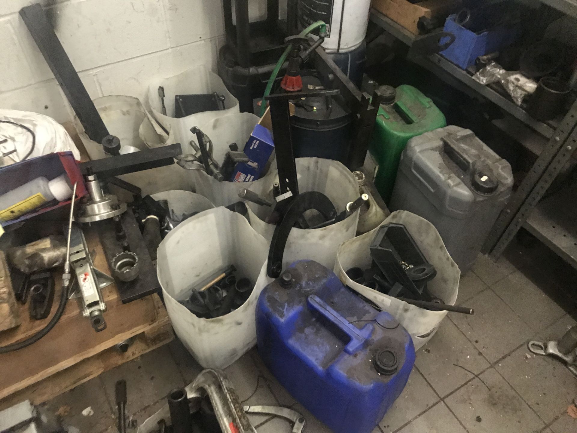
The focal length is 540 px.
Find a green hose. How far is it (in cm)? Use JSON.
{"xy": [283, 60], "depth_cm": 171.1}
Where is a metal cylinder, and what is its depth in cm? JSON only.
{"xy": [548, 99], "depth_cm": 155.3}
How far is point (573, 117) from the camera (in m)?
1.538
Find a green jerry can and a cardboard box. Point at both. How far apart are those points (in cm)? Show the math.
Green jerry can: at (400, 129), depth ≈ 179.2 cm
Cardboard box: at (257, 149), depth ≈ 173.2 cm
Gap across the image ≈ 47.5 cm
Depth gap = 179.2 - 173.2 = 6.0 cm
Distance = √(gap across the image² + depth gap²) = √(47.5² + 6.0²) = 47.9 cm
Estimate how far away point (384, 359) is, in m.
1.371
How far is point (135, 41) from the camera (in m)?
1.817
